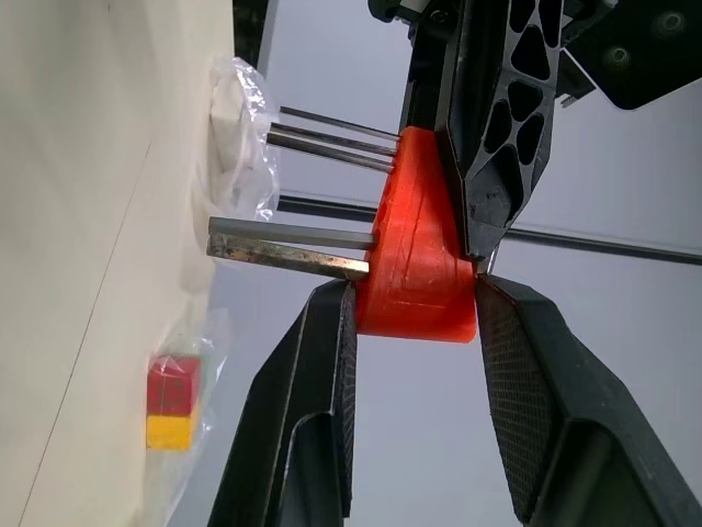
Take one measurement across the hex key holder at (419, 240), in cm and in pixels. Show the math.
True size: about 4.9 cm
Edge pixels: (415, 338), (424, 130)
Apparent size = sqrt((424 - 415)^2 + (338 - 130)^2) = 208 px
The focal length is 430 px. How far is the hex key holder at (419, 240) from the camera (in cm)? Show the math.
Distance from the camera = focal length * true size / apparent size = 430 * 4.9 / 208 = 10.1 cm
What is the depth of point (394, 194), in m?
0.099
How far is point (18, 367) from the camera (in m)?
0.182
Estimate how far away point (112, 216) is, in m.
0.261
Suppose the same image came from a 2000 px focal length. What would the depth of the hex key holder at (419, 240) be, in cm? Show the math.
Distance from the camera = focal length * true size / apparent size = 2000 * 4.9 / 208 = 47.1 cm
